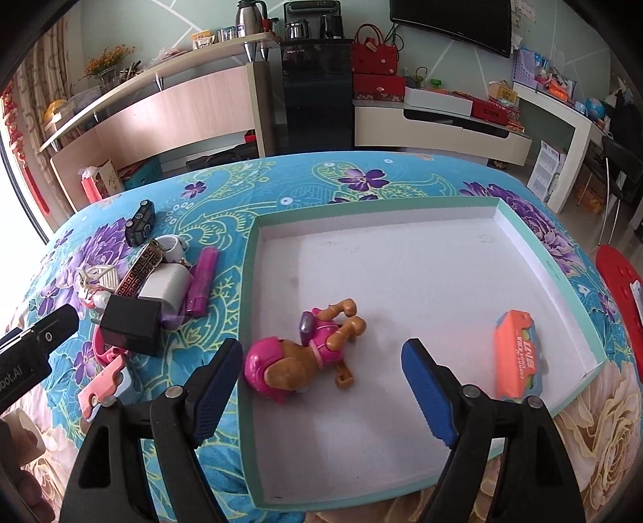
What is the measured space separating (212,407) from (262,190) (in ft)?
0.927

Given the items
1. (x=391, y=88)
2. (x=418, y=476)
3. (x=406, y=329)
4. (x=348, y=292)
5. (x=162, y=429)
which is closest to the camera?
(x=162, y=429)

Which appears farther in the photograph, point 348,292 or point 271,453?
point 348,292

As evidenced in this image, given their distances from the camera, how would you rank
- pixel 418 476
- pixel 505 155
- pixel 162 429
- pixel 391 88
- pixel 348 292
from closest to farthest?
pixel 162 429 → pixel 418 476 → pixel 348 292 → pixel 391 88 → pixel 505 155

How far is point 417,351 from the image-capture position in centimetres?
9.9

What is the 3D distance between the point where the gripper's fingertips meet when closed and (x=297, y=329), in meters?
0.054

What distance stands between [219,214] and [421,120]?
1290 mm

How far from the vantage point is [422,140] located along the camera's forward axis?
114.2 centimetres

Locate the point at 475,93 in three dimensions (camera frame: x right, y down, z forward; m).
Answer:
(1.116, -1.316, 1.137)

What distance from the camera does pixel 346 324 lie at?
0.148 m

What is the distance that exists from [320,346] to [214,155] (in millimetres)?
1041

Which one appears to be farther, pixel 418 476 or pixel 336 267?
pixel 336 267

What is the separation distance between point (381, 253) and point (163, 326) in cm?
21.5

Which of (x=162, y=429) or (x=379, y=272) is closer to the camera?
(x=162, y=429)

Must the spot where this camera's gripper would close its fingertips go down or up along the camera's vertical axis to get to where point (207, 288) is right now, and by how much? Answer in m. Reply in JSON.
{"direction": "up", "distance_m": 0.026}

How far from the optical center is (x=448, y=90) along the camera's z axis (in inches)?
45.15

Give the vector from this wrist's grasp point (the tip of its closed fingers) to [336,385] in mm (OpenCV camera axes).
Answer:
(10, 35, 21)

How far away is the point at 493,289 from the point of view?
18.8 cm

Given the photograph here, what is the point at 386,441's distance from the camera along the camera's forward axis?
0.405 ft

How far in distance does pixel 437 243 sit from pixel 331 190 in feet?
0.476

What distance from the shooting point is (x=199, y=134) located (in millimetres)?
1149

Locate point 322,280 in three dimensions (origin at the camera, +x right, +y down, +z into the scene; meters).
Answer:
(0.002, 0.003, 0.208)

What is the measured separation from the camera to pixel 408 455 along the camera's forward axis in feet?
0.380

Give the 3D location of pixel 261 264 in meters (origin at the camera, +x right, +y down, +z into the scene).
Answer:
(-0.054, -0.011, 0.222)

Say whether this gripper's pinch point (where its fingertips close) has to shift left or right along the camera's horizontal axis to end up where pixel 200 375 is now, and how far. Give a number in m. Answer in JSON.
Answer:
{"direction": "left", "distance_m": 0.047}

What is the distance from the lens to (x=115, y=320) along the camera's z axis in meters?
0.143
